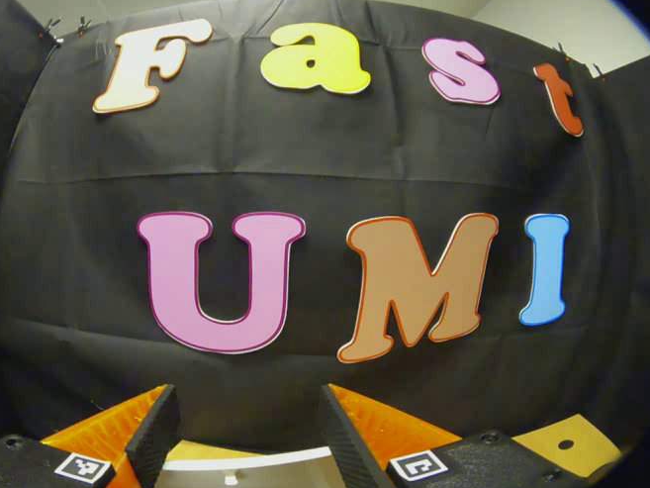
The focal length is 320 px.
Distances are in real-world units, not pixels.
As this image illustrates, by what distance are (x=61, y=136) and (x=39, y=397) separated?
725mm

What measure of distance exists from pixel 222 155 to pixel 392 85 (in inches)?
14.86

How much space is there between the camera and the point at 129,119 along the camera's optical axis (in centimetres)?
47.7

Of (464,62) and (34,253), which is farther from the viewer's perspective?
(464,62)

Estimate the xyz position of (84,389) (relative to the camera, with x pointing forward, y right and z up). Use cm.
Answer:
(46.6, -50.1, -38.0)

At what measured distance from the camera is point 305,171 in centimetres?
52.6

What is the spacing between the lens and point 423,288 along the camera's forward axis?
55.0 cm

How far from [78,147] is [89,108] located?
0.108 m

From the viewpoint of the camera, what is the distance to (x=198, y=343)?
1.673 ft

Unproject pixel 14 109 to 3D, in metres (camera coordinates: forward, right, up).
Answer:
(0.372, -0.669, 0.360)

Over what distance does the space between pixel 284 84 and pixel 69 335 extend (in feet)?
2.383

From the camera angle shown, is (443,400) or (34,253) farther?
(443,400)

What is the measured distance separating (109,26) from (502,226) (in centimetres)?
107.6

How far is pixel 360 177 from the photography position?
0.538m

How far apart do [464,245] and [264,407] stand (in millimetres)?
520

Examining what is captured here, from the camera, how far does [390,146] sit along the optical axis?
1.798 ft

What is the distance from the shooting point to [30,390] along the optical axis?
417 millimetres

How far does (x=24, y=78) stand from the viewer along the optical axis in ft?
1.205

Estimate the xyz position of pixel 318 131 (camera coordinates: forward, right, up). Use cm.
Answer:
(53.1, -0.4, 22.8)

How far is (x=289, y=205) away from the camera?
20.53 inches

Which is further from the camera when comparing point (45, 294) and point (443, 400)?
point (443, 400)
